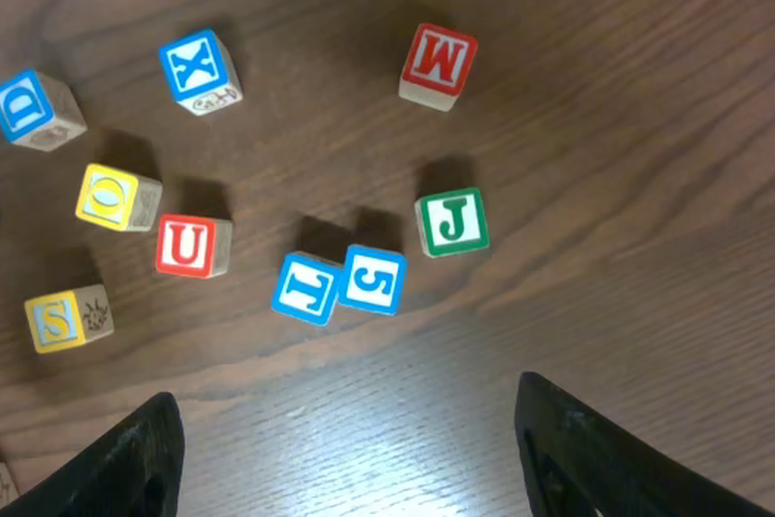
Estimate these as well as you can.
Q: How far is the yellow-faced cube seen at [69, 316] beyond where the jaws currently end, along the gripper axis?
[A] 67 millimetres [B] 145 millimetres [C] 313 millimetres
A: B
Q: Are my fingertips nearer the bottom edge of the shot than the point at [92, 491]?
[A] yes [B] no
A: B
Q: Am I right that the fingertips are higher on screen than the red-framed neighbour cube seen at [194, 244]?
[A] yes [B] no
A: B
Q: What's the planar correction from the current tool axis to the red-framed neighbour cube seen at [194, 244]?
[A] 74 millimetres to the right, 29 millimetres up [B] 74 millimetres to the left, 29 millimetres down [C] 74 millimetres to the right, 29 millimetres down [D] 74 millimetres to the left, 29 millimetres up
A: B
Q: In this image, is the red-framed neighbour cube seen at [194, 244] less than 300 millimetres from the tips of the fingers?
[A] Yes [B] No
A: A
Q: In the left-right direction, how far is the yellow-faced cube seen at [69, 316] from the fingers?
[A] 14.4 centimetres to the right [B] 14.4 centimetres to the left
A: B
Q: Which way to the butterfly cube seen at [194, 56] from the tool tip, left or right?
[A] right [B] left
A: B
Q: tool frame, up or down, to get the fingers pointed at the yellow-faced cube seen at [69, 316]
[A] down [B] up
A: A
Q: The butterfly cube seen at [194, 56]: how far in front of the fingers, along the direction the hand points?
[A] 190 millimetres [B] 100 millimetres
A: A
